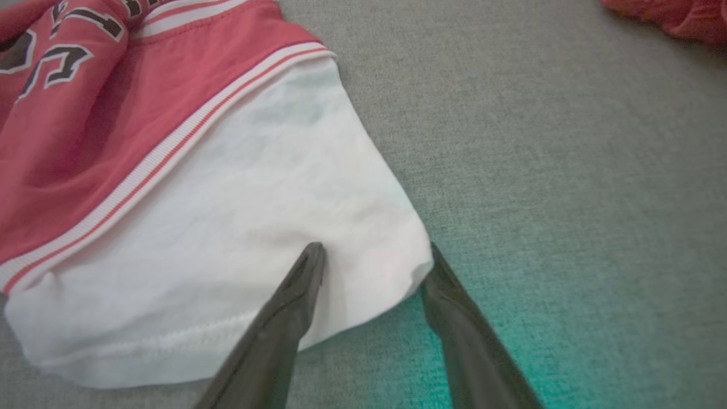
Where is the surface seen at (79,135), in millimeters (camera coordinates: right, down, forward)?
(-126, -31, 124)

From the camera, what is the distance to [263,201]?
4.57 inches

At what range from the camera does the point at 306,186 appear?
0.386 feet

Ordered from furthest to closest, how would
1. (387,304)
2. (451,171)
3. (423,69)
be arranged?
(423,69) > (451,171) > (387,304)

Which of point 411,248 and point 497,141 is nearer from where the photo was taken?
point 411,248

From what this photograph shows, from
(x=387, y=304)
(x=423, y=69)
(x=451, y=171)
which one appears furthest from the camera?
(x=423, y=69)

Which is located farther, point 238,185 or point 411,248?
point 238,185

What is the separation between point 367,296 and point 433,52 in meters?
0.13

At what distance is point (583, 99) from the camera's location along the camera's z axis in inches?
5.02

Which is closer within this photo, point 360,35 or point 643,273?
point 643,273

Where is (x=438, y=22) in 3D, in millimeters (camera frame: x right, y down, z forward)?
(42, -101, 163)

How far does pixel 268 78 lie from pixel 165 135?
5.4 centimetres

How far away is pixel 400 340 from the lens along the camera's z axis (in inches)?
3.52

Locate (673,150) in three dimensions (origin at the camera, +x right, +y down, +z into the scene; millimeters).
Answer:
(128, -23, 112)

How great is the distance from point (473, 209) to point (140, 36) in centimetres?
20.3

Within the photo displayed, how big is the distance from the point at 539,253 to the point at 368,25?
14.8 centimetres

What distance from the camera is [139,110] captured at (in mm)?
137

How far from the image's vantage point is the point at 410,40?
0.513ft

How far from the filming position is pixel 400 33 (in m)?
0.16

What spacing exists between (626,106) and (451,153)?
3.29 inches

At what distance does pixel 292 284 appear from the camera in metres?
0.08

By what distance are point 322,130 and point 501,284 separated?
9.6 centimetres

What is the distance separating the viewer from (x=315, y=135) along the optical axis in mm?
130
